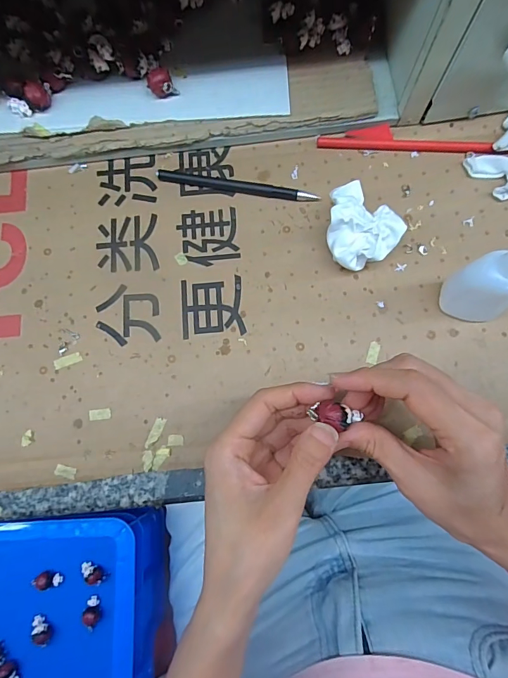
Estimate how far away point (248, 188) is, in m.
0.33
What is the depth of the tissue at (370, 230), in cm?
30.9
